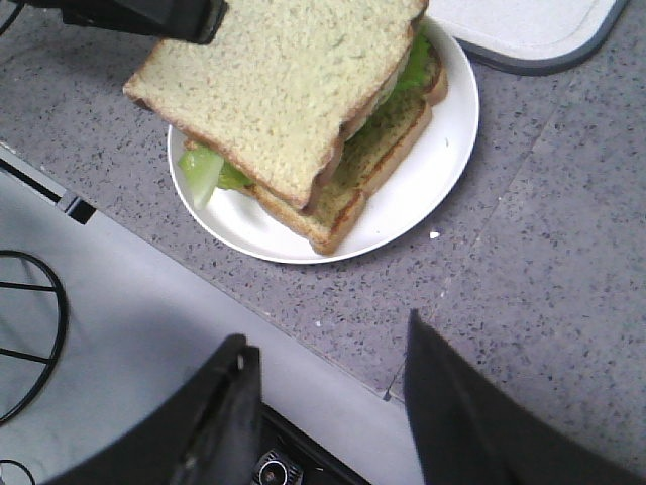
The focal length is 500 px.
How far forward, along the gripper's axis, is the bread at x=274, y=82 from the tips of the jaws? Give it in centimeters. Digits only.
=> 15.2
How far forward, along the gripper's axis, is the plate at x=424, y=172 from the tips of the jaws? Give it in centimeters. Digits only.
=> 17.5
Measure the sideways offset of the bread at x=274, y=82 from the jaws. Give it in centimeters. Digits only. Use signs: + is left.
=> +2.6
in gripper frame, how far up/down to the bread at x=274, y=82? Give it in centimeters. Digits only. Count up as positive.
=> +5.4
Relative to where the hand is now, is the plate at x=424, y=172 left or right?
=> right
